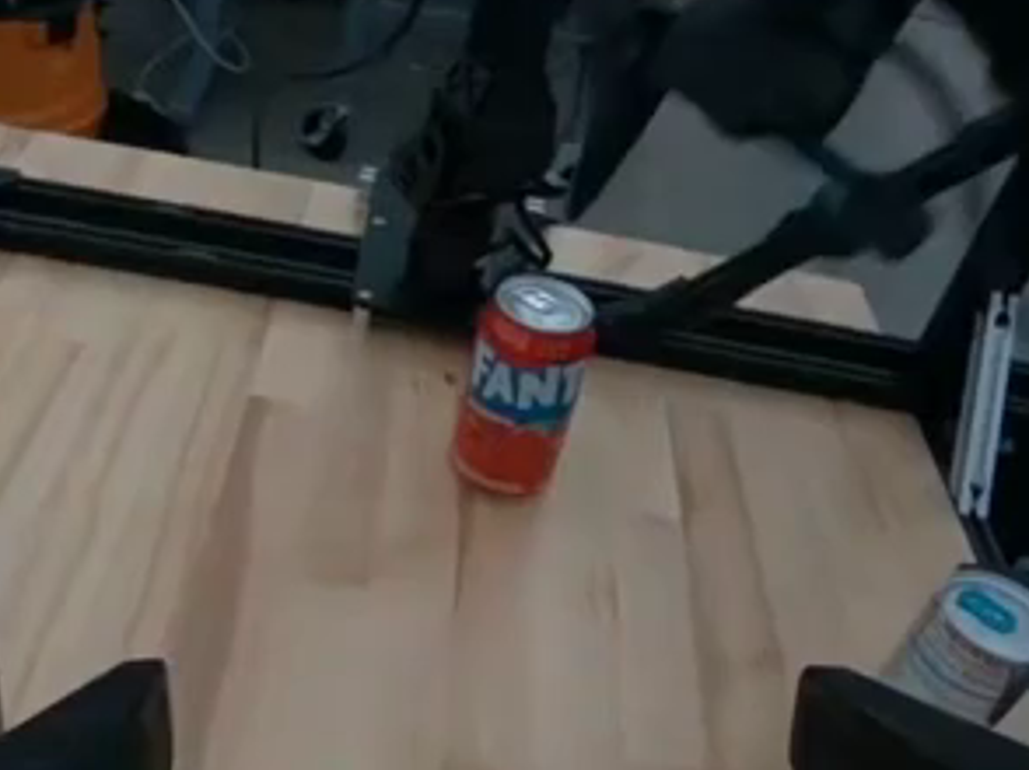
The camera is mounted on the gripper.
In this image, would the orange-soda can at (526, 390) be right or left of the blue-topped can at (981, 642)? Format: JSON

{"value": "left"}

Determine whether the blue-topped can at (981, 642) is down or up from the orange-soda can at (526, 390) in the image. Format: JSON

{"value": "down"}

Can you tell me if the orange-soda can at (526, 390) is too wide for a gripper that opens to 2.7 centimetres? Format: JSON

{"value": true}

